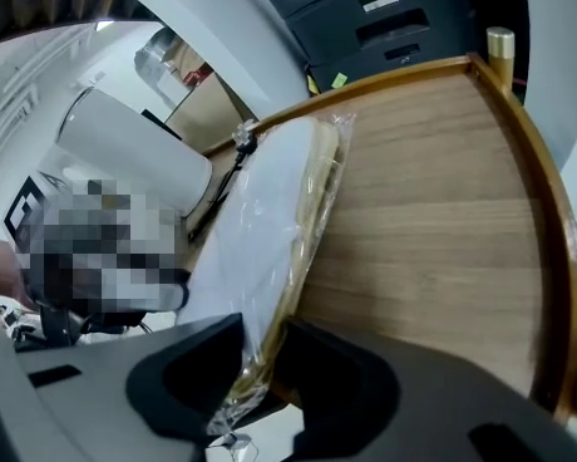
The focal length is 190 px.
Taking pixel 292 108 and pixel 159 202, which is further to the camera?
pixel 159 202

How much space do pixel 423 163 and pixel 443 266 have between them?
0.242ft

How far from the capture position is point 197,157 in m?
0.315

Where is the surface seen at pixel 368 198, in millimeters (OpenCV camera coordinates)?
(59, -23, 136)

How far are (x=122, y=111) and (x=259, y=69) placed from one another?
0.492 metres

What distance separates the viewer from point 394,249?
0.112 m

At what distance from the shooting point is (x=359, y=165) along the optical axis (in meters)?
0.152

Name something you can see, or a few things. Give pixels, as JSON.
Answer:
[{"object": "slippers", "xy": [265, 214]}]

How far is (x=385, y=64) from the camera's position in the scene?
42.7cm

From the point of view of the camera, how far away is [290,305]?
0.345 ft

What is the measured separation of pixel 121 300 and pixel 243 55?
0.685 m

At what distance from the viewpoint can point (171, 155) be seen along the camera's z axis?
267 millimetres

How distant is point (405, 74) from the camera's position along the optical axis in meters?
0.145

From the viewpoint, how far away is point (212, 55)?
1.362ft

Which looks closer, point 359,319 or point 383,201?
point 359,319

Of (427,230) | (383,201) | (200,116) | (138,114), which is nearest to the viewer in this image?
(427,230)

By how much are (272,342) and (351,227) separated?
0.092 meters

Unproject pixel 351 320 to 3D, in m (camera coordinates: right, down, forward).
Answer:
(0.040, 0.055, 0.110)
